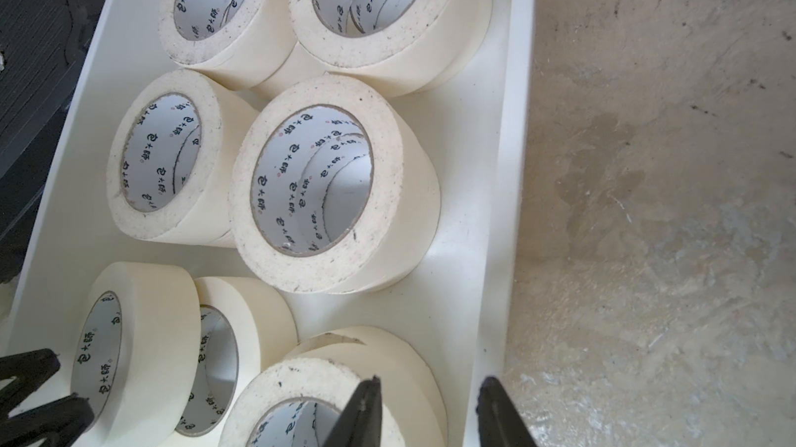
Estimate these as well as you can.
| the cream-beige masking tape roll at (336, 192) left or right of hand | Left. |
| the cream-beige masking tape roll at (336, 192) camera depth | 26.2 cm. |
